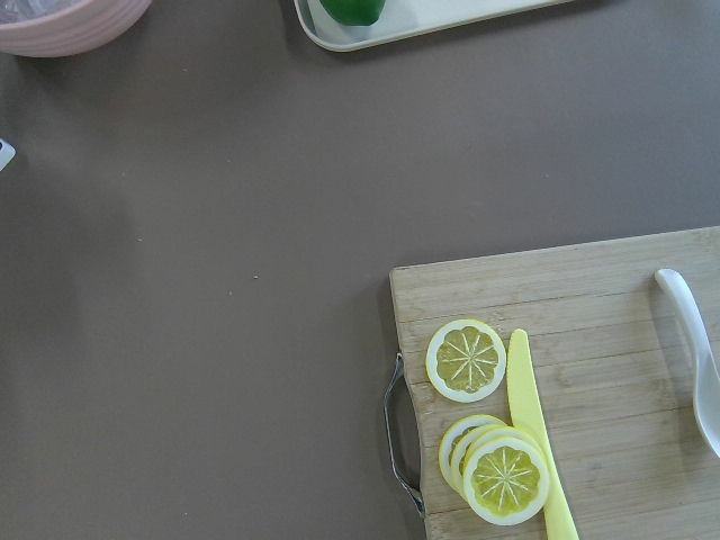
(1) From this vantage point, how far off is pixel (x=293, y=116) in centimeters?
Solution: Roughly 41.2 cm
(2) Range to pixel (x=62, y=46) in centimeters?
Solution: Roughly 34.5 cm
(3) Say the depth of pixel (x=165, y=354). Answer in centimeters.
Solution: Roughly 38.0 cm
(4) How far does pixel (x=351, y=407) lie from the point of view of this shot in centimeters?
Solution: Roughly 38.2 cm
